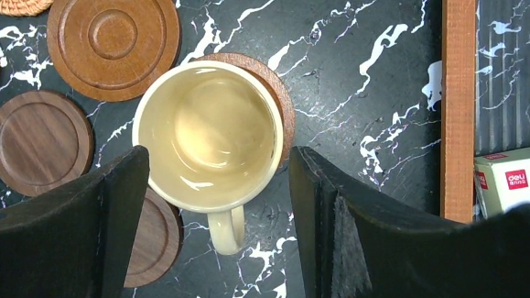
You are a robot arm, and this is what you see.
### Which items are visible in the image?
A cream pan-shaped vessel, round wooden coasters, a small box, a wooden strip, part of a woven item and black gripper fingers.

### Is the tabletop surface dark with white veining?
Yes, it is.

### In 3D, how far are the fingertips from the white box seen at (x=504, y=182)? Tell me briefly.
Distance is 0.216 m.

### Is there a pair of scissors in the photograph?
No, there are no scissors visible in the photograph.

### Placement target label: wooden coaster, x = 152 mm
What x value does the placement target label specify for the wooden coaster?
The label specifies an x value of 152 mm.

